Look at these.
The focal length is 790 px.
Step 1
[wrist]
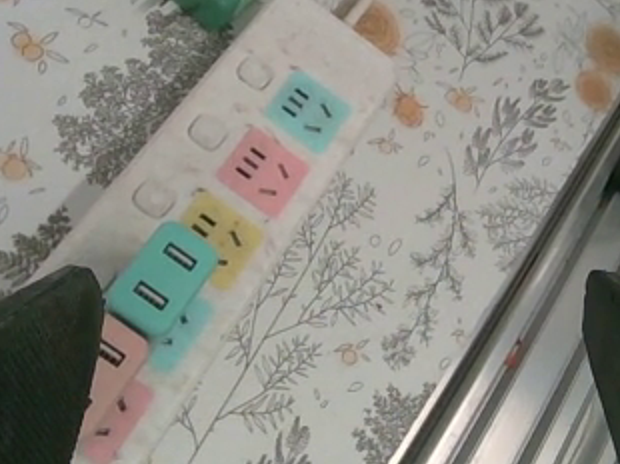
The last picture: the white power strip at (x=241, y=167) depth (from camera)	14.1 inches
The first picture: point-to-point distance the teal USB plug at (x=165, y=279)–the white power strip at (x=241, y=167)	3.6 inches
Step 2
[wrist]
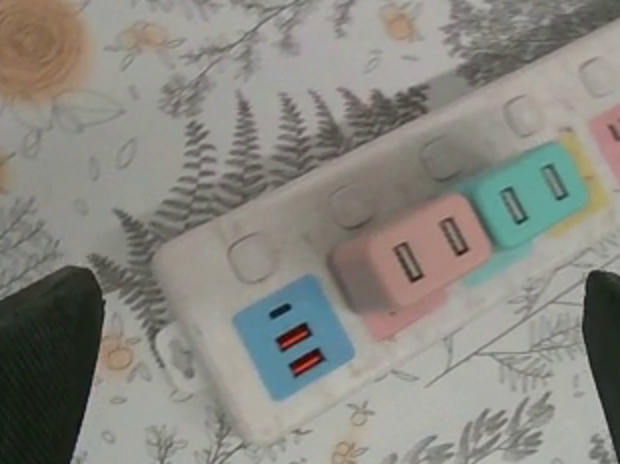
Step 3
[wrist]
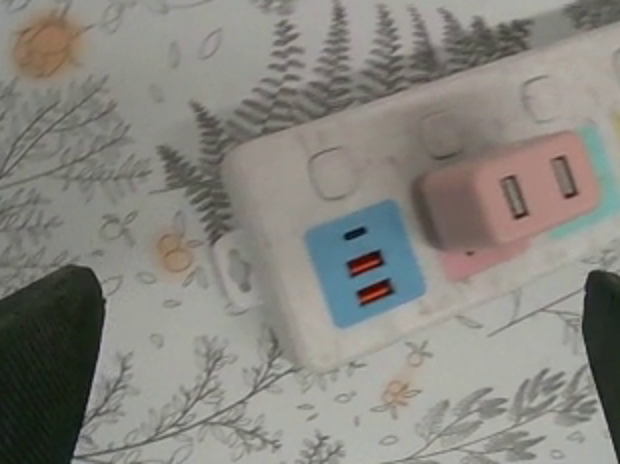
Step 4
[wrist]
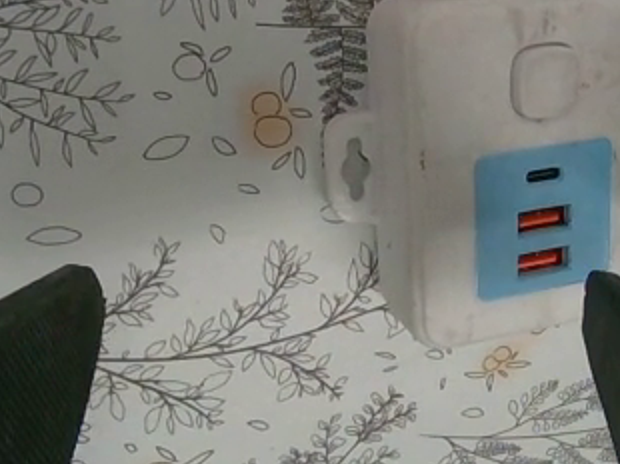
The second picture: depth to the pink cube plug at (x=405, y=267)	9.6 inches
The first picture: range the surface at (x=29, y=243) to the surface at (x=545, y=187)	11.2 inches
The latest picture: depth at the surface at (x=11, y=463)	4.5 inches
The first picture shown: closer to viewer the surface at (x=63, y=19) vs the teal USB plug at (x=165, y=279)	The teal USB plug at (x=165, y=279)
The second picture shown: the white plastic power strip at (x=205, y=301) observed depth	10.7 inches
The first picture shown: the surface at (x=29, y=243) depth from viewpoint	13.5 inches
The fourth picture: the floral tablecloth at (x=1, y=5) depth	6.3 inches
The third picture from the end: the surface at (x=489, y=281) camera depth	11.8 inches
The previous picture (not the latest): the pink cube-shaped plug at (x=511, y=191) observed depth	8.8 inches
